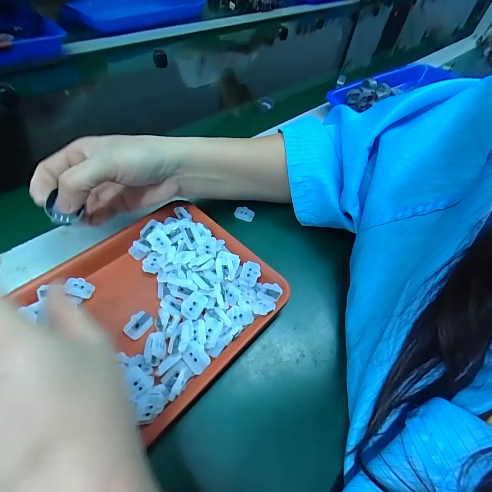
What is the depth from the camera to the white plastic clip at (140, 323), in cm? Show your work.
Edges: (149, 314), (127, 336)
Actual size parallel to the image plane ≈ 2.5 cm
Size in pixels = √((149 - 127)² + (336 - 314)²) = 31 px
Focal length ≈ 280 px
Distance = focal length · actual size / size in pixels = 280 · 2.5 / 31 = 22.6 cm
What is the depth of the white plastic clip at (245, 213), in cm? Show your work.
Edges: (235, 210), (254, 217)
Actual size parallel to the image plane ≈ 2.3 cm
Size in pixels = √((254 - 235)² + (217 - 210)²) = 20 px
Distance = focal length · actual size / size in pixels = 280 · 2.3 / 20 = 32.2 cm
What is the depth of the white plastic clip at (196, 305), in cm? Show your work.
Edges: (202, 293), (185, 317)
Actual size parallel to the image plane ≈ 2.3 cm
Size in pixels = √((202 - 185)² + (317 - 293)²) = 29 px
Distance = focal length · actual size / size in pixels = 280 · 2.3 / 29 = 22.2 cm
